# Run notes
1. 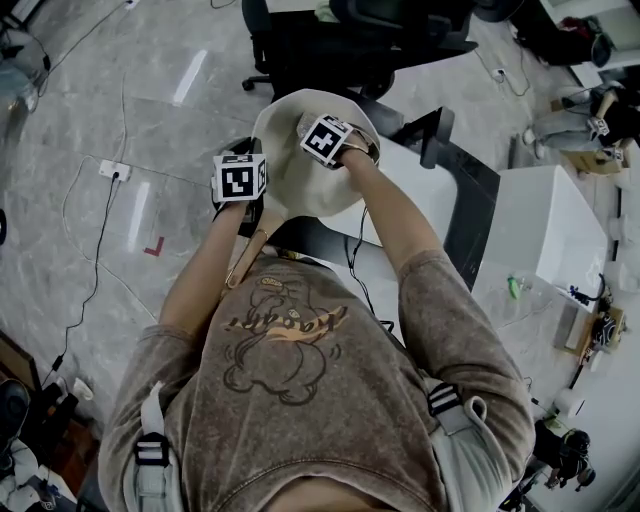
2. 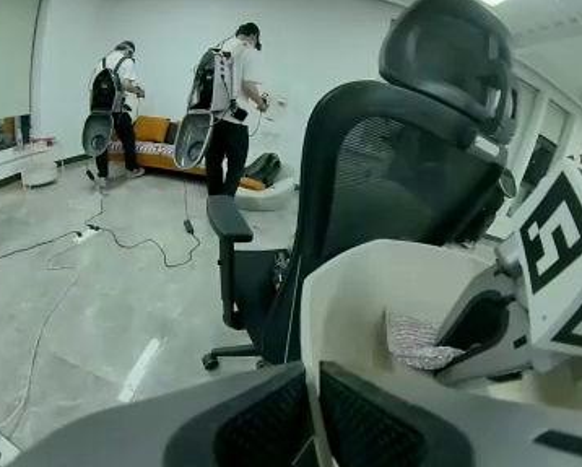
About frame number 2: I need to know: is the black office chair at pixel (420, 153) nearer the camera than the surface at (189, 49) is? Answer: Yes
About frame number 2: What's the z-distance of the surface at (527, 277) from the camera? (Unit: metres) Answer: 0.11
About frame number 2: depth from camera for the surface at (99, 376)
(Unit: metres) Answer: 0.80
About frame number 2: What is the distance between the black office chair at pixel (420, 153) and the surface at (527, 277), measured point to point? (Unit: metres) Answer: 0.27
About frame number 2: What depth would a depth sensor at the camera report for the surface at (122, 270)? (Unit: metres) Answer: 1.37
